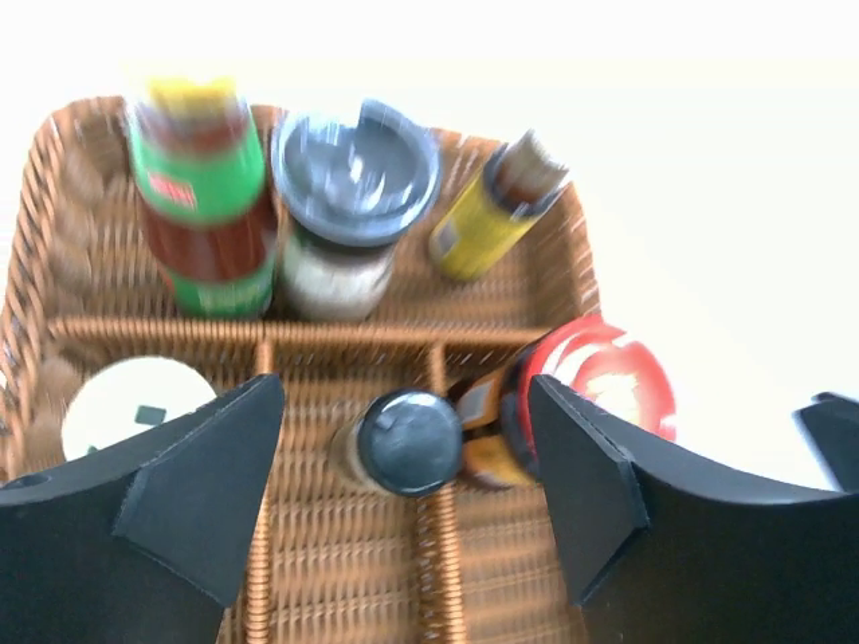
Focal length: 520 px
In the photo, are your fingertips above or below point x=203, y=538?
The fingertips appear above point x=203, y=538 in the photo.
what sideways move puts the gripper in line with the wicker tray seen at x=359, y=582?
Something like 27 millimetres to the left.
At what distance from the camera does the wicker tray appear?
The camera is 273 millimetres from the wicker tray.
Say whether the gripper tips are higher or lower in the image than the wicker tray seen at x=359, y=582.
The gripper tips are higher in the image.
